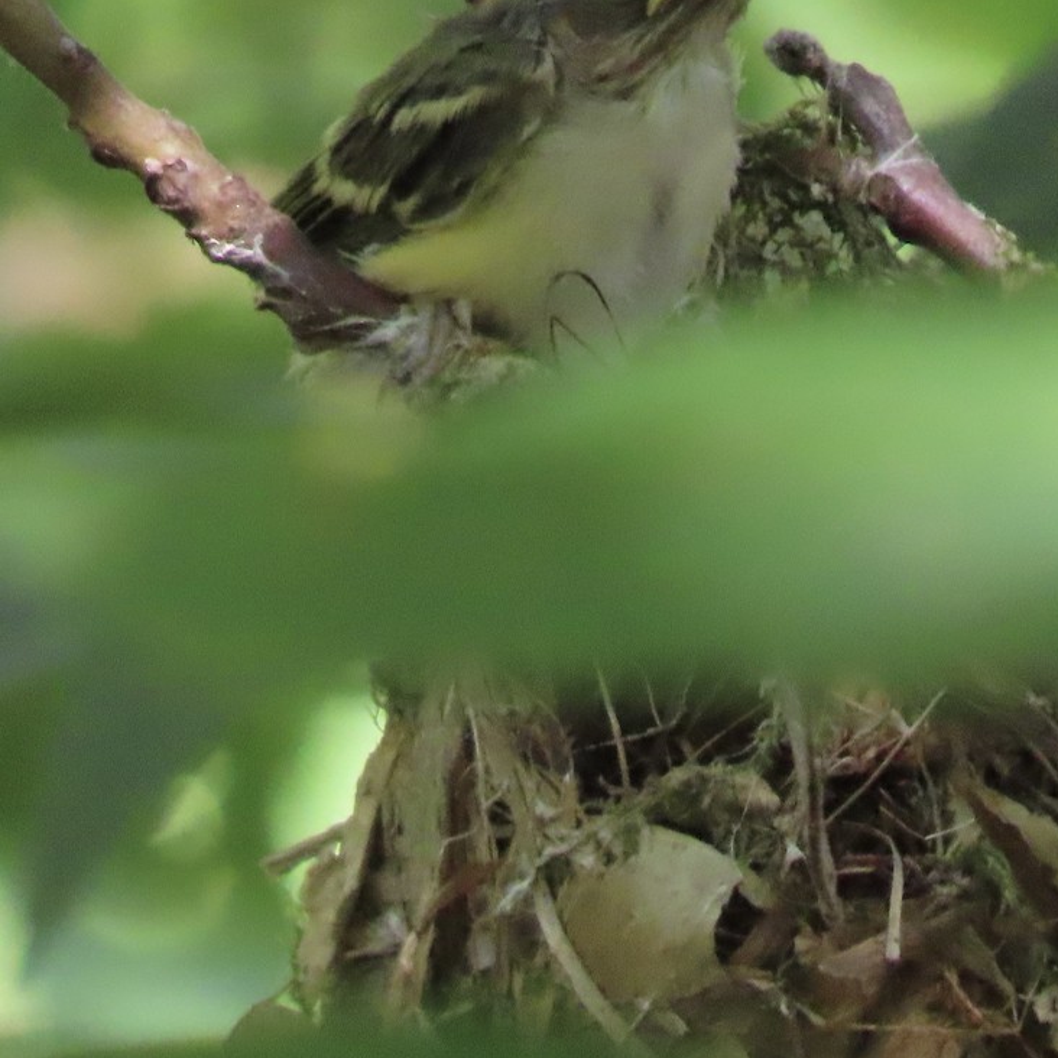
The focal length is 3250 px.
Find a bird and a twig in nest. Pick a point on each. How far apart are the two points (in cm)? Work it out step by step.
Bird: at (555, 135), depth ≈ 40.2 cm
Twig in nest: at (895, 164), depth ≈ 34.0 cm
Gap across the image ≈ 3.9 cm
Depth gap = 40.2 - 34.0 = 6.2 cm
Total distance = sqrt(gap across the image^2 + depth gap^2) = sqrt(3.9^2 + 6.2^2) = 7.3 cm
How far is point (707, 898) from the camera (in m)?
0.31
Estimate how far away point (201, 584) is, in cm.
16.1
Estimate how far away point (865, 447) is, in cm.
16.2
